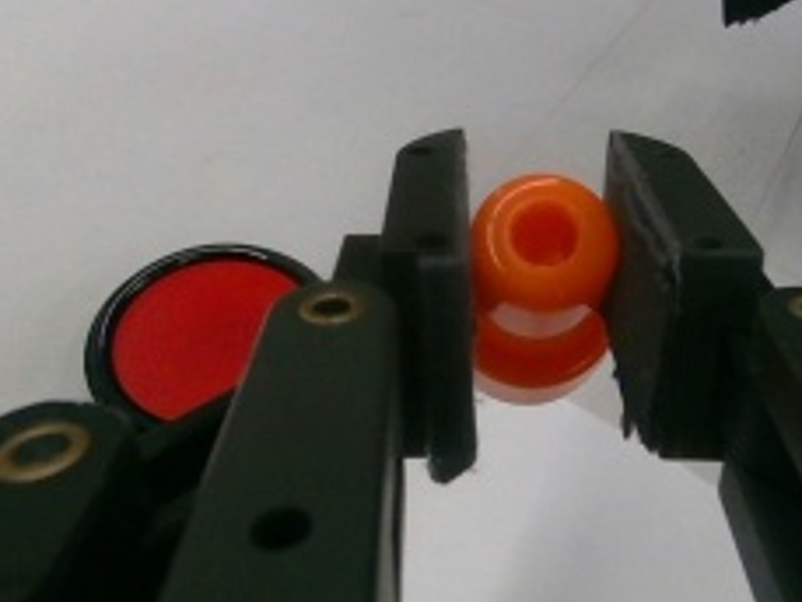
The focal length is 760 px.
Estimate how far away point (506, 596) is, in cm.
18.8
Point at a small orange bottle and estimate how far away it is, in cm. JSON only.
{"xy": [541, 222], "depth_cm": 10.5}
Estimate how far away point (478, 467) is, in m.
0.209
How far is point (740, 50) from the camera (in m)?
0.371
